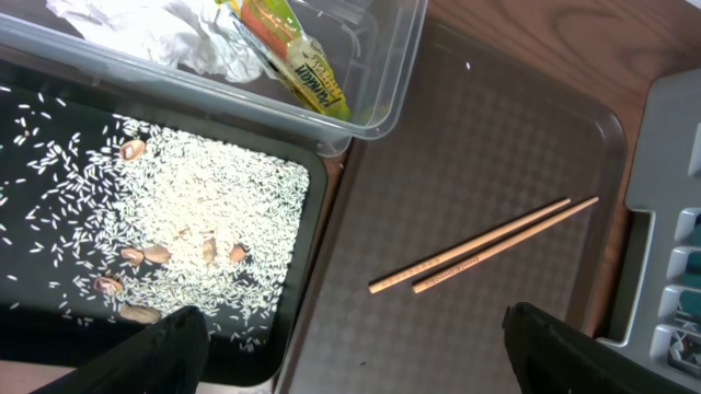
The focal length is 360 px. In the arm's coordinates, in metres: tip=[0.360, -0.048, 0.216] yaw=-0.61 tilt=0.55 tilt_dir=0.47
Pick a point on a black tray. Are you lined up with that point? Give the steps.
Black tray: at (45, 339)
Going straight down, the gripper lands at: (279, 242)
Gap right in the image ≈ -0.169 m
Gap up in the image ≈ -0.068 m
Image right, in the arm's axes = (cos(yaw), sin(yaw)) = (cos(-0.61), sin(-0.61)) = (0.820, -0.573)
Image up, in the arm's axes = (-sin(yaw), cos(yaw)) = (0.573, 0.820)
Move = gap right * image right + gap up * image up = -0.169 * (0.820, -0.573) + (-0.068) * (0.573, 0.820) = (-0.178, 0.041) m
Goal = tip + move = (0.360, -0.048) + (-0.178, 0.041) = (0.182, -0.007) m
Distance to move = sqrt((-0.178)^2 + 0.041^2) = 0.183 m
Lined up (within 0.02 m)? 0.183 >= 0.02, so no
